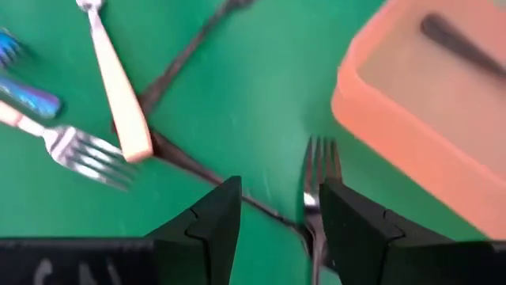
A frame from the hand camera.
Q: right or left: where does the cream-handled fork at (x=81, y=151) have to go to get to the dark fork at (x=322, y=158)?
A: right
Q: if the fingers only open to 29 millimeters, is the cream handle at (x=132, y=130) too wide for them? Reply YES or NO.
A: NO.
Q: Toward the dark fork at (x=322, y=158): must the cream handle shift left or right in the frame?
A: right
